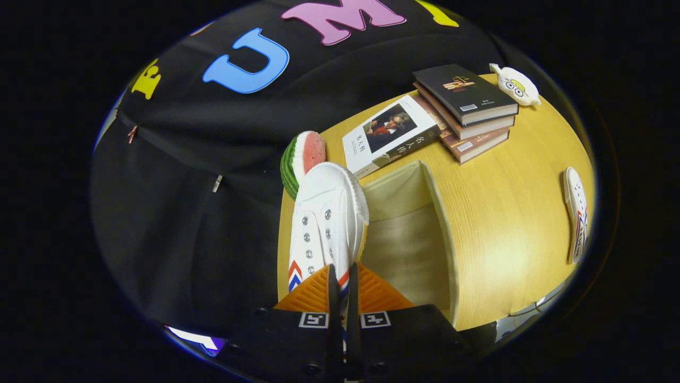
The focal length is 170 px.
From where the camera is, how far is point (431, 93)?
1.139 ft

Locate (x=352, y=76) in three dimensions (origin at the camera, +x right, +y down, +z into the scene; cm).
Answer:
(2.7, -53.8, 51.2)

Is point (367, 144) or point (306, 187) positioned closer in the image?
point (306, 187)

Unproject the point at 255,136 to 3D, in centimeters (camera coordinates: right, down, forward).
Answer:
(-43.0, -33.5, 70.4)

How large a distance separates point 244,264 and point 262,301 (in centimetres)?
25.2

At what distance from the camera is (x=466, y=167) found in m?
0.321

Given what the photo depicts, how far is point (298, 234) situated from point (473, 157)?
40.0 cm

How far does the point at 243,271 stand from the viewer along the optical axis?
70.6 cm

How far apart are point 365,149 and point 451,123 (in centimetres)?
23.8

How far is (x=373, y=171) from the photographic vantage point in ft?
1.489

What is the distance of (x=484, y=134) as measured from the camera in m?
0.268

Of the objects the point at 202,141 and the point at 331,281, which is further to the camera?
the point at 202,141

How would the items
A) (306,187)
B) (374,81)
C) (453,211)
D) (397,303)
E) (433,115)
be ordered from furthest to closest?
(374,81) → (433,115) → (453,211) → (306,187) → (397,303)

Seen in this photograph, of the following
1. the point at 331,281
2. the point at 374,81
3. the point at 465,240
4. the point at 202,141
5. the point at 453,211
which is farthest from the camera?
the point at 202,141

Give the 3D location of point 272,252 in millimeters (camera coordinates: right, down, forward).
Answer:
(-410, 349, 872)

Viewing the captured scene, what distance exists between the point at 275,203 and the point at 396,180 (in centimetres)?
90.8

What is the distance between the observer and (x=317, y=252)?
151 mm

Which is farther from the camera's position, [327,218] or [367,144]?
[367,144]

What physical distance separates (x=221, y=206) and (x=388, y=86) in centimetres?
103.0

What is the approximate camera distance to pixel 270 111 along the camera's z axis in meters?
0.610

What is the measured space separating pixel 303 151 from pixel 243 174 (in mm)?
572

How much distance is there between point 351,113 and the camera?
26.55 inches

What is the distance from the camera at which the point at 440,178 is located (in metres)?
0.352
